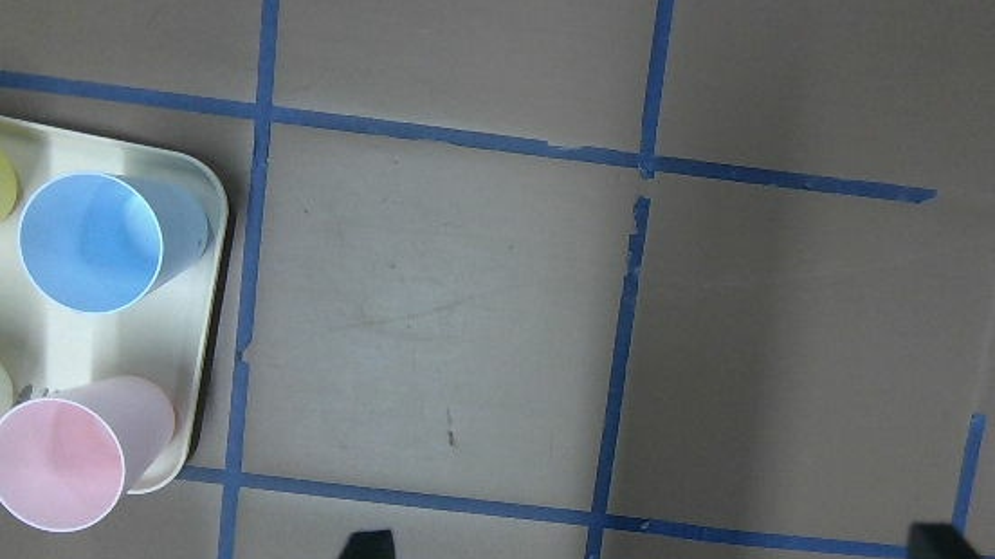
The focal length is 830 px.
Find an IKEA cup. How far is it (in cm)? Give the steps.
Position in the image: (105, 240)
Opposite edges: (114, 175), (114, 311)
Apparent size = 311 - 175 = 136 px
Physical size ≈ 8.0 cm
Distance = focal length · physical size / apparent size = 830 · 8.0 / 136 = 48.8 cm
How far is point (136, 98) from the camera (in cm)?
51.1
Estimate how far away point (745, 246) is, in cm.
53.2
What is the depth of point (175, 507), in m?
0.544
